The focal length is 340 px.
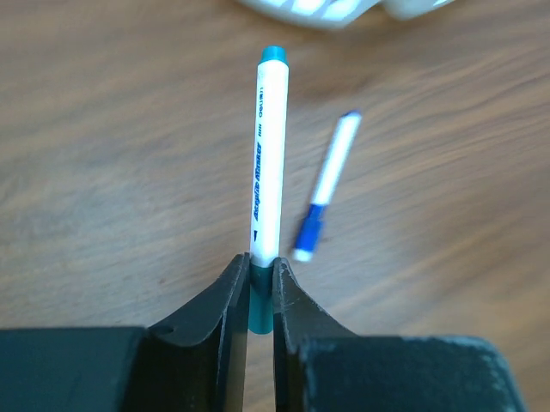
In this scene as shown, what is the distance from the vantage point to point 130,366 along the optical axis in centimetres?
3.4

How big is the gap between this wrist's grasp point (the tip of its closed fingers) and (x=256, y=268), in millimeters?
13

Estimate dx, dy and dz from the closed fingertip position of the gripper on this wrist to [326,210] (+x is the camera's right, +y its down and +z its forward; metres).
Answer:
(0.041, -0.023, 0.088)

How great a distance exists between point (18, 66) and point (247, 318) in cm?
21.5

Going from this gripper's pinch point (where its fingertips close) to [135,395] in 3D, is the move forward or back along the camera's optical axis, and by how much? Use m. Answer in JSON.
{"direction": "back", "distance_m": 0.112}

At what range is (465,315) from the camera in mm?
250

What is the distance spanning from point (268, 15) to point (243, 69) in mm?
45

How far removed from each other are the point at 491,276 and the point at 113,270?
0.272 meters

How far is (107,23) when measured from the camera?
0.713 ft

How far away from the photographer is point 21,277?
0.656ft

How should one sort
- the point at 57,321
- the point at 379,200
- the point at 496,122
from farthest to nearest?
the point at 496,122 → the point at 379,200 → the point at 57,321

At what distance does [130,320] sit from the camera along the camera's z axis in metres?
0.209

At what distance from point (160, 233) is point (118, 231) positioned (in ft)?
0.085

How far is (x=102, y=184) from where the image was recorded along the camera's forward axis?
21.1cm

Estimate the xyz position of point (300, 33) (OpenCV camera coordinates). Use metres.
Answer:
(0.014, -0.127, 0.240)

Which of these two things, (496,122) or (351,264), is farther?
(496,122)

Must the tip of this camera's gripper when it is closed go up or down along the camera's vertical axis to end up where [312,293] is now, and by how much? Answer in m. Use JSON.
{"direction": "down", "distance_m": 0.034}

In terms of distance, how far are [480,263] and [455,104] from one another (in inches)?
4.93

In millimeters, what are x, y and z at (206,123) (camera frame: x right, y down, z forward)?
(-50, -58, 225)

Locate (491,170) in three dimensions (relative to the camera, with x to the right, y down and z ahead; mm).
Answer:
(167, -30, 262)

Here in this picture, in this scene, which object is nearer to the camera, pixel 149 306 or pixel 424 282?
pixel 149 306

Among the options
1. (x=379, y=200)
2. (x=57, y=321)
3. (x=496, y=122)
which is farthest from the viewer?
(x=496, y=122)

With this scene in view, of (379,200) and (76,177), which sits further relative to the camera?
(379,200)

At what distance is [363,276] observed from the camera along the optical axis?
238 mm

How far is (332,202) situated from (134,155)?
0.136 metres

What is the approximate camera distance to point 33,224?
20.3 centimetres

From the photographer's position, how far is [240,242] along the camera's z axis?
0.736 feet
